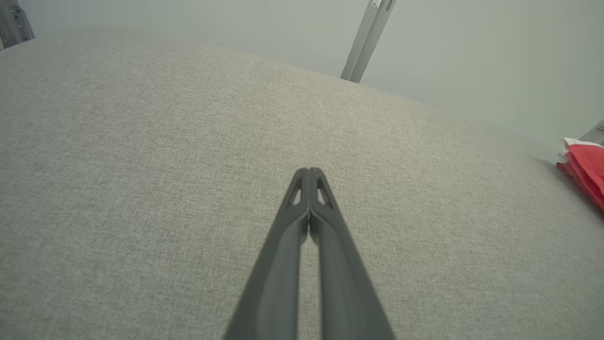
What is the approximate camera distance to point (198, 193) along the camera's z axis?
6.49 inches

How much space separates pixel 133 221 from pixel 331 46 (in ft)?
2.12

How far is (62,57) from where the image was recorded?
0.24 m

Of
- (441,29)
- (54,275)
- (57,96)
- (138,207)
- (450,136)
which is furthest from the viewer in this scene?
(441,29)

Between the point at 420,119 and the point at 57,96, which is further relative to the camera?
the point at 420,119

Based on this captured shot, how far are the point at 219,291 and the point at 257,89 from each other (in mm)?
226

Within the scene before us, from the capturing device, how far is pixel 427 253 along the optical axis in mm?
183

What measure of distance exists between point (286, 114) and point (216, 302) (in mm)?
191

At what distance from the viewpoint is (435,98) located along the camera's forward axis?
0.76 m

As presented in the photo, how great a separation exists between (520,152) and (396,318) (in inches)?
15.91

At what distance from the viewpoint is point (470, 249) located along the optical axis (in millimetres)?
197

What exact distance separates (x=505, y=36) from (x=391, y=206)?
0.75 m

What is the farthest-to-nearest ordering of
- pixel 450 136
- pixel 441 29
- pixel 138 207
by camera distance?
pixel 441 29, pixel 450 136, pixel 138 207

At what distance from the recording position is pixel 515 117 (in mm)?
831

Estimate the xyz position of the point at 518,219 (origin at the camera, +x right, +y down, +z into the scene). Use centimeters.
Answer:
(23.6, 6.1, 24.0)

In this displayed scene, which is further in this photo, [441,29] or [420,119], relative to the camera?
[441,29]

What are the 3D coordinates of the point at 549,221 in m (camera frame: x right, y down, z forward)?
(0.294, 0.069, 0.256)

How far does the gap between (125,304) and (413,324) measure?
0.565 feet

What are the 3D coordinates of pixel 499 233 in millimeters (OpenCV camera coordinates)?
(193, 69, 217)

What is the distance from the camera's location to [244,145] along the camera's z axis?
209mm

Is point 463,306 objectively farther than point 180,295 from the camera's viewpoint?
Yes

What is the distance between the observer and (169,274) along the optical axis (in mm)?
129

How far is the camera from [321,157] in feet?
0.74
